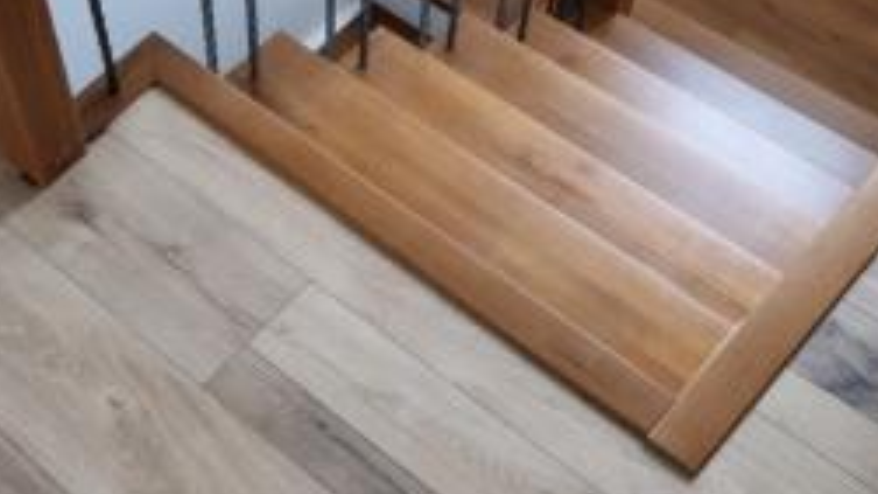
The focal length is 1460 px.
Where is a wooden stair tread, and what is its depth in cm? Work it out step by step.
Position in the image: (494, 218)
Opposite edges: (260, 57), (701, 362)
Size in pixels = √((701 − 260)² + (362 − 57)²) = 536 px
Real size ≈ 74.9 cm
Distance from the camera = focal length × real size ÷ size in pixels = 1460 × 74.9 ÷ 536 = 204.0 cm
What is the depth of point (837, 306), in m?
1.765
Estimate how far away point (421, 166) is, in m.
2.144
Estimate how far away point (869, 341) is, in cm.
173.4
